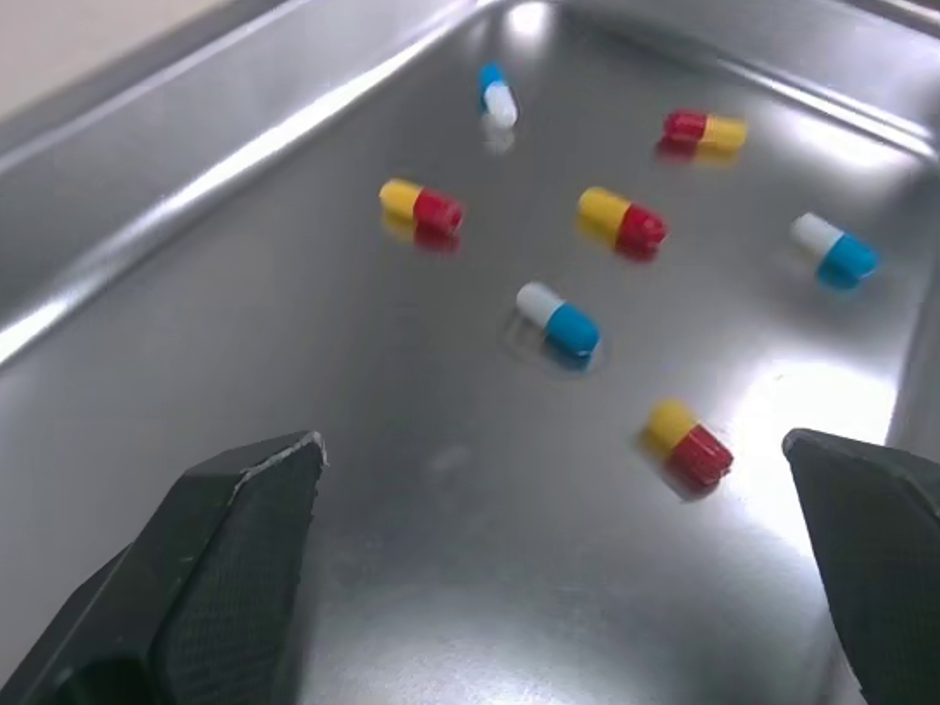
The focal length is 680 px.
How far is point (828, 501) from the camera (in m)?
0.089
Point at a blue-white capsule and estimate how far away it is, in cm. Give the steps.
Location: (567, 325)
Opposite edges: (519, 293), (595, 347)
Size in the image = √((595 − 519)² + (347 − 293)²) = 93 px
Actual size ≈ 2.1 cm
Depth = focal length × actual size ÷ size in the image = 680 × 2.1 ÷ 93 = 15.4 cm
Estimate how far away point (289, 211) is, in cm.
15.8
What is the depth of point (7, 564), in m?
0.106
